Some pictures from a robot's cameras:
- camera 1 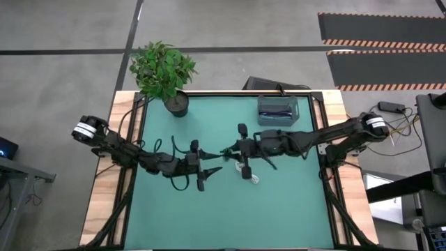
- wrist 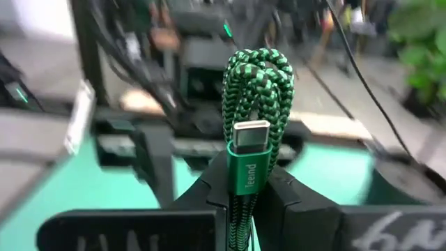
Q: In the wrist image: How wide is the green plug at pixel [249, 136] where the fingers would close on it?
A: 0.5 inches.
